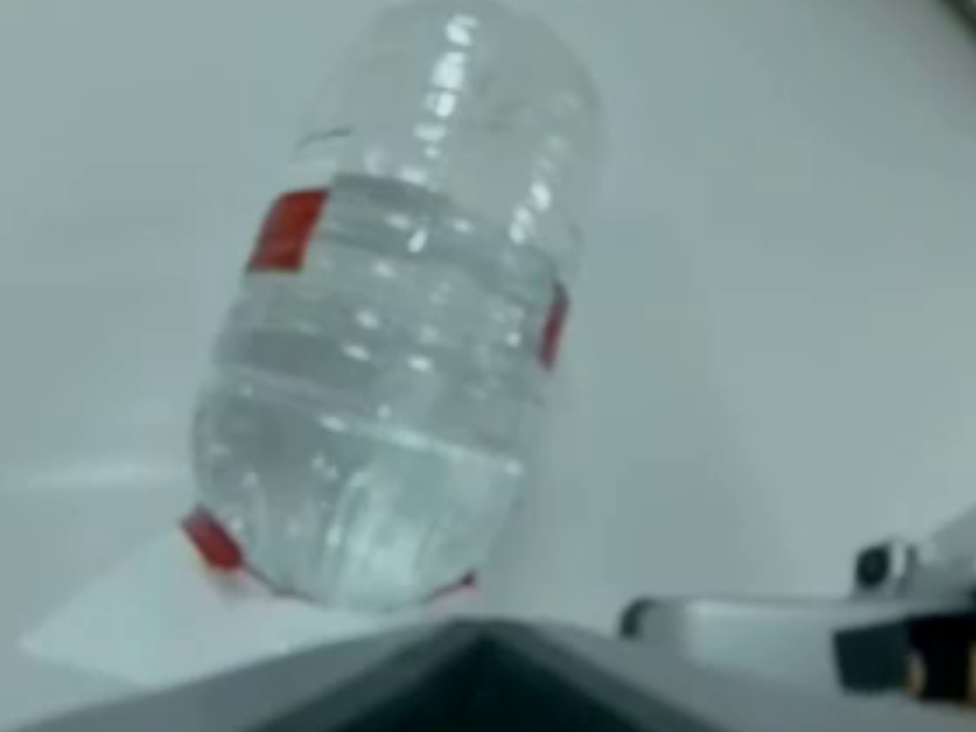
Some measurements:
So how far away from us is the bottle seen at (372,401) in this picture? A rough figure will do. Reply in plain English. Answer: The bottle seen at (372,401) lies at roughly 302 millimetres from the camera.
The bottle seen at (372,401) — how wide is it in reality? A rough figure will do. Reply in plain English. Answer: The real-world width of the bottle seen at (372,401) is close to 211 millimetres.
